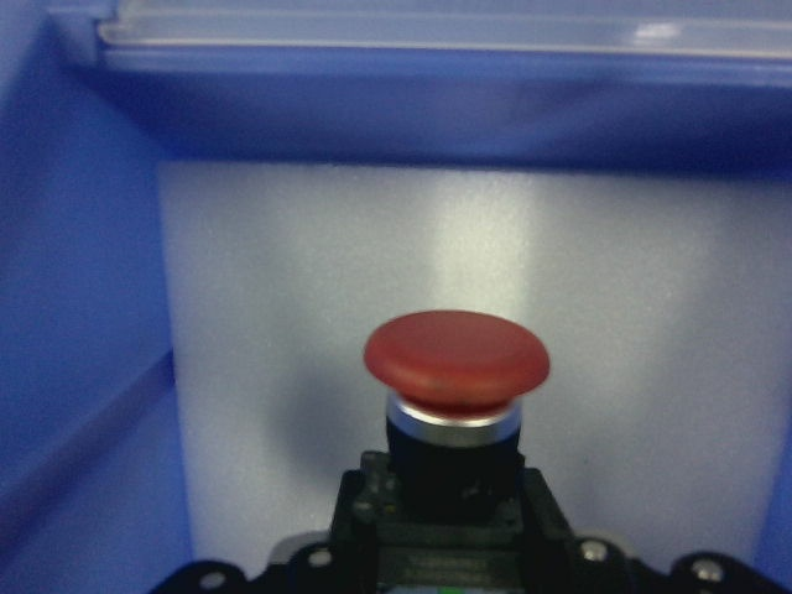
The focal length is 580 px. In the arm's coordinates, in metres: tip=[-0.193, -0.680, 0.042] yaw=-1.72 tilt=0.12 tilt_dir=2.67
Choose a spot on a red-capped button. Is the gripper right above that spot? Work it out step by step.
Red-capped button: at (454, 364)
Spot straight below the gripper: (439, 478)
Gap right in the image ≈ 0.003 m
Gap up in the image ≈ 0.049 m
Image right, in the arm's axes = (cos(yaw), sin(yaw)) = (cos(-1.72), sin(-1.72)) = (-0.149, -0.989)
Image up, in the arm's axes = (-sin(yaw), cos(yaw)) = (0.989, -0.149)
Move = gap right * image right + gap up * image up = 0.003 * (-0.149, -0.989) + 0.049 * (0.989, -0.149) = (0.048, -0.010) m
Target = tip + move = (-0.193, -0.680) + (0.048, -0.010) = (-0.145, -0.690) m
Distance to move = sqrt(0.048^2 + (-0.010)^2) = 0.049 m
Lined up (within 0.02 m)? 0.049 >= 0.02, so no
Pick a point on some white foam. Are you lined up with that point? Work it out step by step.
White foam: at (652, 284)
Spot straight below the gripper: (439, 478)
Gap right in the image ≈ 0.057 m
Gap up in the image ≈ 0.059 m
Image right, in the arm's axes = (cos(yaw), sin(yaw)) = (cos(-1.72), sin(-1.72)) = (-0.149, -0.989)
Image up, in the arm's axes = (-sin(yaw), cos(yaw)) = (0.989, -0.149)
Move = gap right * image right + gap up * image up = 0.057 * (-0.149, -0.989) + 0.059 * (0.989, -0.149) = (0.050, -0.065) m
Target = tip + move = (-0.193, -0.680) + (0.050, -0.065) = (-0.143, -0.745) m
Distance to move = sqrt(0.050^2 + (-0.065)^2) = 0.082 m
Lined up (within 0.02 m)? 0.082 >= 0.02, so no
